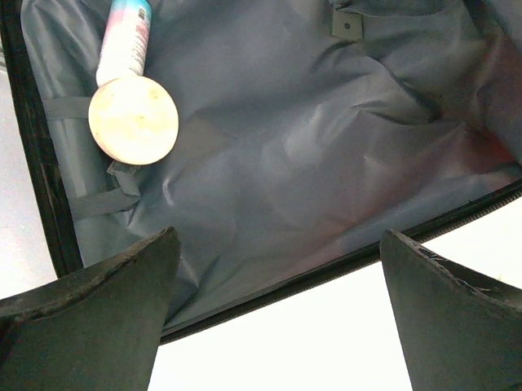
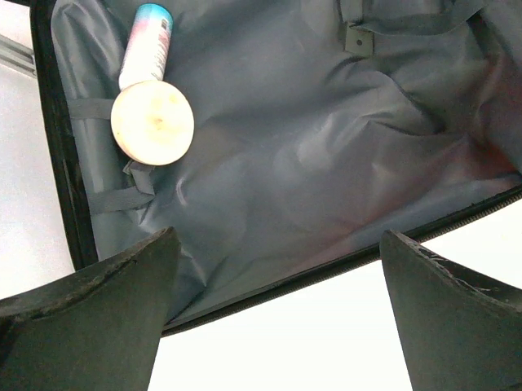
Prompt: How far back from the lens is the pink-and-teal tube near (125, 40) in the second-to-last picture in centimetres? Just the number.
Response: 38.5

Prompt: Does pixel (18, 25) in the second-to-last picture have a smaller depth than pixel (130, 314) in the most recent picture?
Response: No.

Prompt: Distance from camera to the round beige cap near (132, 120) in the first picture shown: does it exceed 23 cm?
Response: Yes.

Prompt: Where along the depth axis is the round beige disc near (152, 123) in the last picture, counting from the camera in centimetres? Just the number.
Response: 37.7

